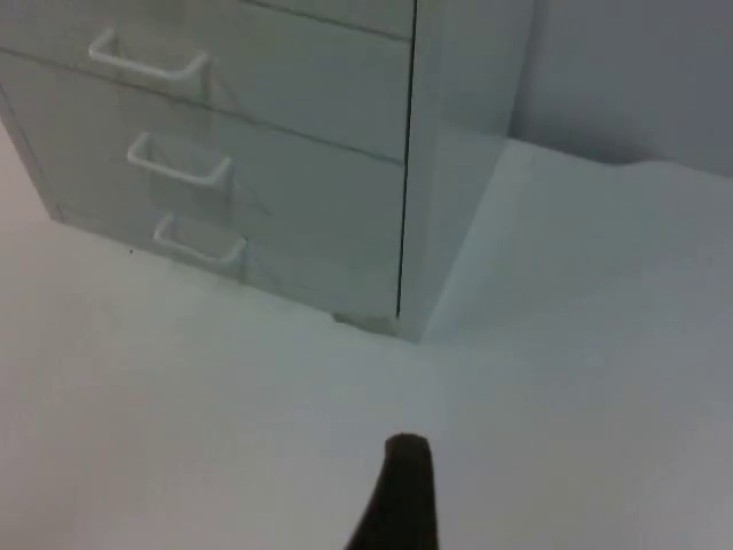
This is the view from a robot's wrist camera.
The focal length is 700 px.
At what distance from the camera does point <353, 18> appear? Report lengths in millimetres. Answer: 349mm or so.
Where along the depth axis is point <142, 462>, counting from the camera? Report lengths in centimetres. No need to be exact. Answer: Its depth is about 48cm.
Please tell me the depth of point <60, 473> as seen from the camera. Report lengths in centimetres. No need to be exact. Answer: It's about 48cm away.
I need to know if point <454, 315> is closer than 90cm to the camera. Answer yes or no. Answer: Yes.
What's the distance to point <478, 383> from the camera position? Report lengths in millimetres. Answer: Looks like 520mm.
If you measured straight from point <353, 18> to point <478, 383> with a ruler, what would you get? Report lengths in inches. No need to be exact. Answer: Around 11in, point to point.
